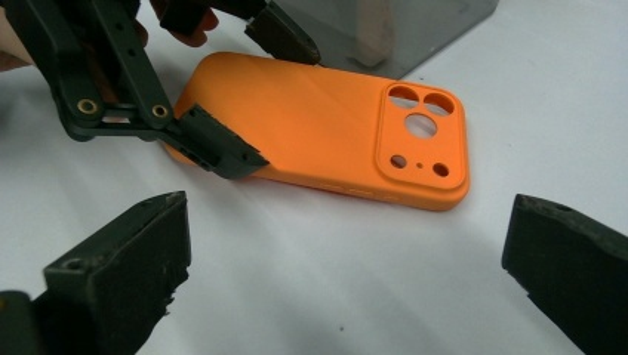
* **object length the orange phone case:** 5.9 inches
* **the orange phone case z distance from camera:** 6.5 inches
